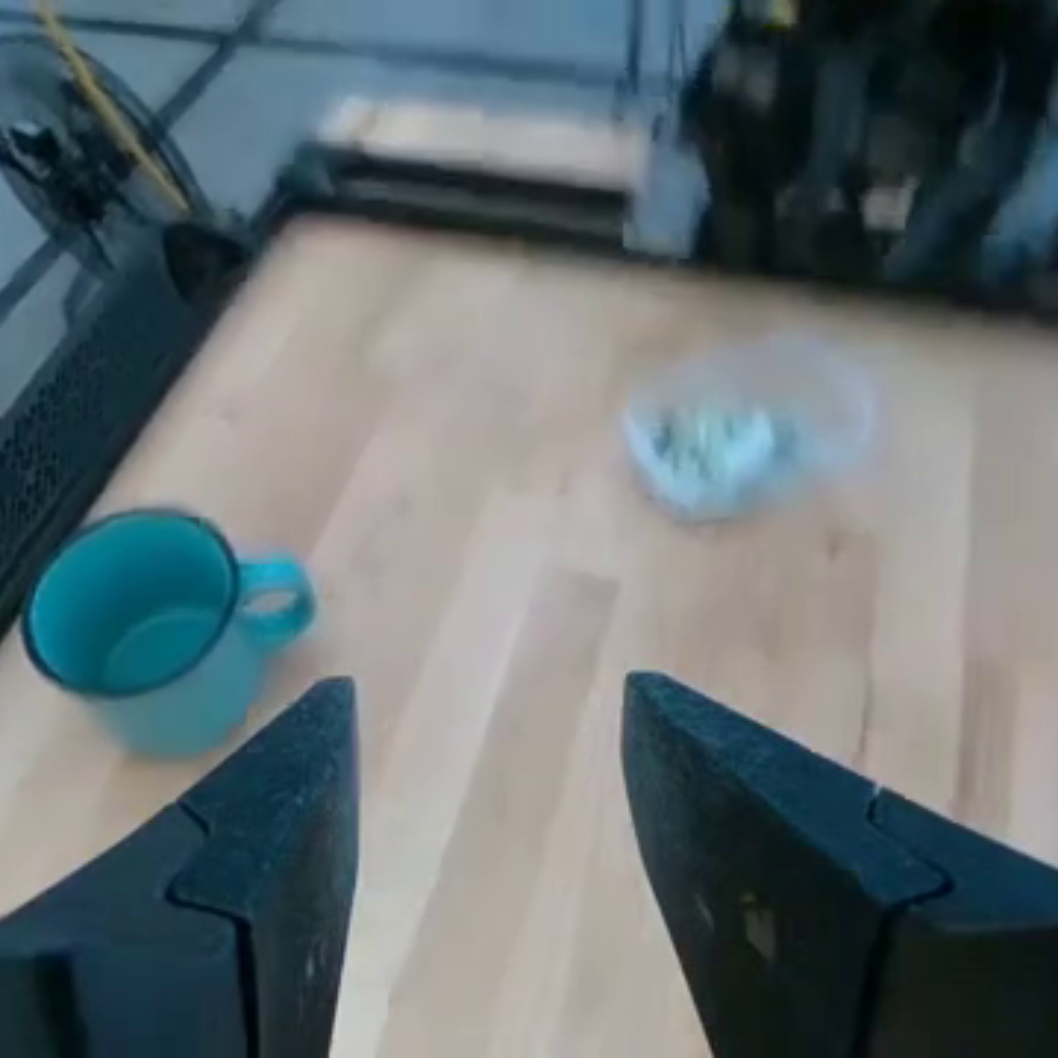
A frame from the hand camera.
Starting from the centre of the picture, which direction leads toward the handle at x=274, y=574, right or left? Left.
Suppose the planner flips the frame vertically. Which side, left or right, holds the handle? Left.
